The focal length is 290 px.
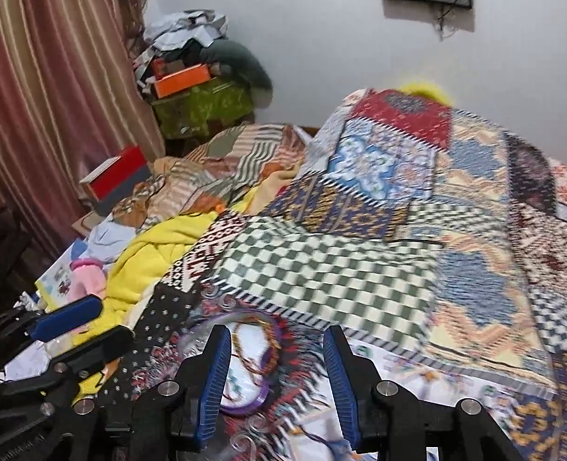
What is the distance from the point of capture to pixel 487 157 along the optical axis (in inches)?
19.91

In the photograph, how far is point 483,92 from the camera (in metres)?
0.969

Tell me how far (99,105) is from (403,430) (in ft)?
6.177

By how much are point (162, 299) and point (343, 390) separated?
30.9 centimetres

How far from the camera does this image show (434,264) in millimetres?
306

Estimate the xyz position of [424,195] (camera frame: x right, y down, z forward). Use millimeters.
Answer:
(268, -71, 499)

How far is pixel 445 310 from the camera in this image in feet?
0.825

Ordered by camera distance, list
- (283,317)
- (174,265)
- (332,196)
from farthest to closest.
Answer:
(332,196) > (174,265) > (283,317)

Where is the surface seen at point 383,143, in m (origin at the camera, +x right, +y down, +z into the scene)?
(0.209, -0.187, 0.562)

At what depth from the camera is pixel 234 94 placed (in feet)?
5.018

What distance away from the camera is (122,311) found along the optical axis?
419 millimetres

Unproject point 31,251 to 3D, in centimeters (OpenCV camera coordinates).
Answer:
(-146.0, 6.9, 118.8)

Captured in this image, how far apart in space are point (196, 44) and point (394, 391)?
1622 millimetres

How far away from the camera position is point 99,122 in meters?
1.376

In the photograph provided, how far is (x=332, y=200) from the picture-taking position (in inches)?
20.09

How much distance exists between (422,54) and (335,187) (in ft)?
3.462

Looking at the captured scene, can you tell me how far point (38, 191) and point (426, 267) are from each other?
5.720ft

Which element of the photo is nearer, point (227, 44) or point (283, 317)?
point (283, 317)

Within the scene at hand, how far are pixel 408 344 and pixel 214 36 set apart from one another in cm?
164.5

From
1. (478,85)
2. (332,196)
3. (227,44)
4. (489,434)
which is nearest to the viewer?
(489,434)

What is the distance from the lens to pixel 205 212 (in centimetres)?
74.4

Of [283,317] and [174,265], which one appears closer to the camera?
[283,317]

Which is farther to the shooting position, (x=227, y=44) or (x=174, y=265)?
(x=227, y=44)
